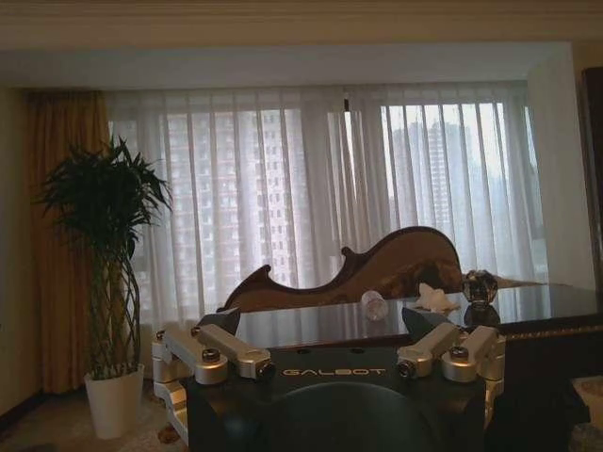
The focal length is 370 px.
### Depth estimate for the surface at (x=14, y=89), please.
It's about 2.615 meters away.

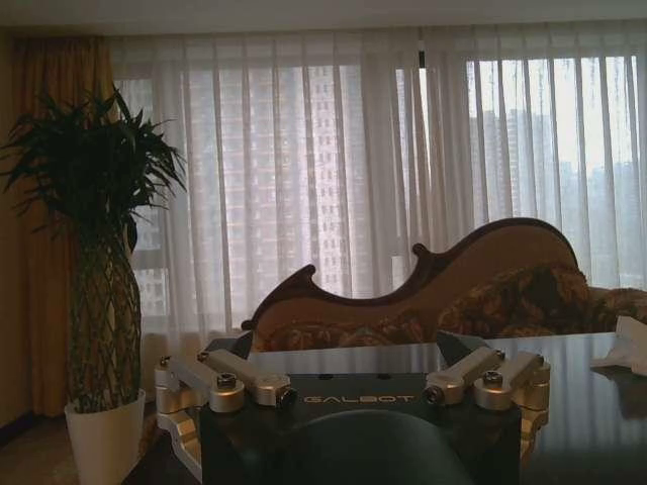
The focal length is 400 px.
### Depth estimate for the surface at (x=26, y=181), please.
It's about 2.310 meters away.

